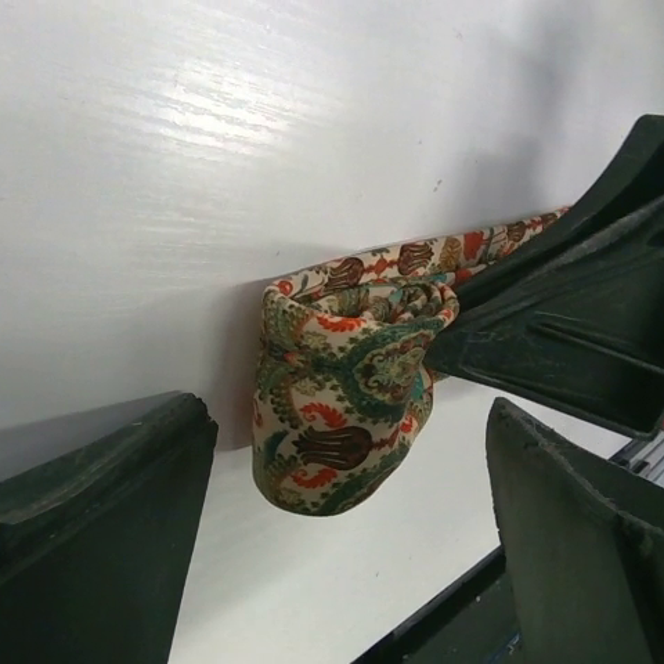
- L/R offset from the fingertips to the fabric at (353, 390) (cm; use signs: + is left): -0.2
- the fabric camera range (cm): 14.4
